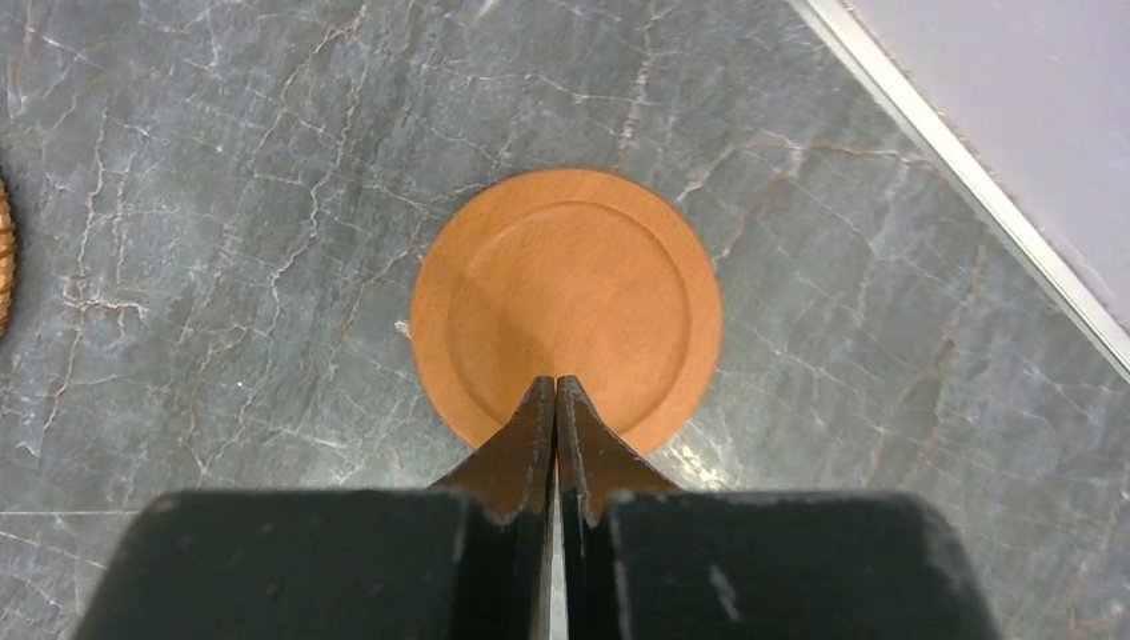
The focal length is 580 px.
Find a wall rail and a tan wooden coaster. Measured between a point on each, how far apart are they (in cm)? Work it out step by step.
Wall rail: at (960, 175), depth: about 18.4 cm
Tan wooden coaster: at (565, 286), depth: about 16.6 cm
Difference across the image: about 13.2 cm
Depth difference = 18.4 - 16.6 = 1.8 cm
Total distance = sqrt(difference across the image^2 + depth difference^2) = sqrt(13.2^2 + 1.8^2) = 13.3 cm
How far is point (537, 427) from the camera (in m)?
0.10
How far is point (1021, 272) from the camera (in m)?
0.19
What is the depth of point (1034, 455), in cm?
19.3
